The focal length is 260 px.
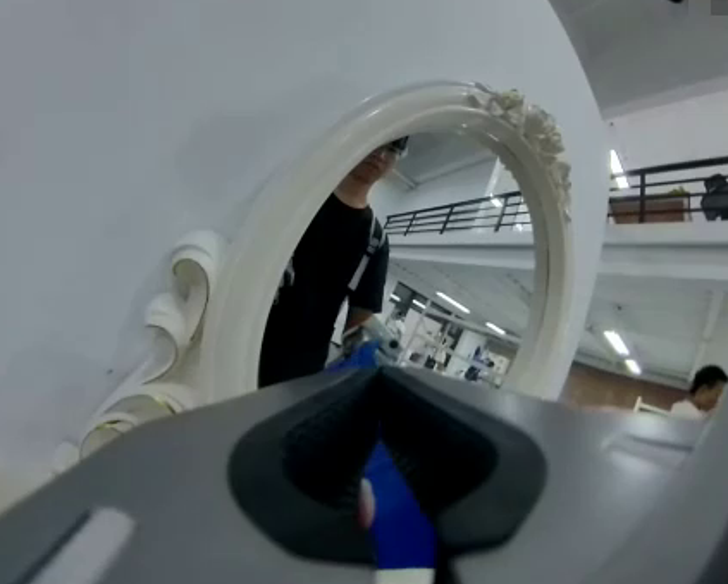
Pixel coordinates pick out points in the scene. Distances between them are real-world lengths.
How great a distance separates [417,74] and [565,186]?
0.315 meters

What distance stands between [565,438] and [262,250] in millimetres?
212

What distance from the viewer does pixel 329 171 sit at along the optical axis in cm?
21.2

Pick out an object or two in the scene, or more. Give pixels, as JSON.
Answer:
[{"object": "mirror", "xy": [546, 228]}]

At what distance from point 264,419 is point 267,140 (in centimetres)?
24.0

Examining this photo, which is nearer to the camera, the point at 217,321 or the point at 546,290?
the point at 217,321

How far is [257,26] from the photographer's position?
175 mm

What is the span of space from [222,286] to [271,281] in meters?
0.039

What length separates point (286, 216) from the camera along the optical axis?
20.6 centimetres

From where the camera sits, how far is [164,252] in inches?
7.94

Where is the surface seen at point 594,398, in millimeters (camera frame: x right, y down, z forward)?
(4485, 2358, 4089)

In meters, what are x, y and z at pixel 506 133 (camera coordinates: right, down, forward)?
(0.213, -0.226, 0.304)

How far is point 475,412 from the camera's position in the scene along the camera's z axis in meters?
0.072

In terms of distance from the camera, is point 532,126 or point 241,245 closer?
point 241,245

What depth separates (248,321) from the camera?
0.210m

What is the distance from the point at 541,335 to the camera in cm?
43.0

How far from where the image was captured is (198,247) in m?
0.188

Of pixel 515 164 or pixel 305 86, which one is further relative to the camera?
pixel 515 164
